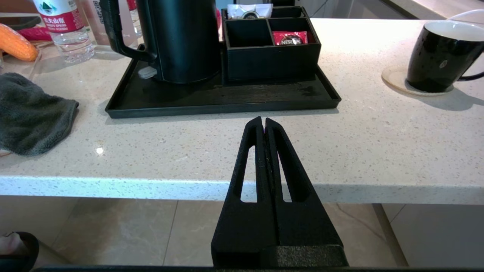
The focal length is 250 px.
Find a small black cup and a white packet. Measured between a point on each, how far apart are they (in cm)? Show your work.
Small black cup: pixel (438, 56), depth ≈ 38.0 cm
White packet: pixel (249, 11), depth ≈ 47.8 cm
Difference across the image ≈ 31.8 cm
Depth difference = 47.8 − 38.0 = 9.8 cm
Straight-line distance = √(difference across the image² + depth difference²) = √(31.8² + 9.8²) = 33.3 cm
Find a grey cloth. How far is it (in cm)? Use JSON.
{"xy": [32, 111], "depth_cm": 34.3}
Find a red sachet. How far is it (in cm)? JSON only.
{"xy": [290, 37], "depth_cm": 47.1}
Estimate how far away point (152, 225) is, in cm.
123.0
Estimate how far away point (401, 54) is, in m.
0.537
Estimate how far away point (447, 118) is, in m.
0.374
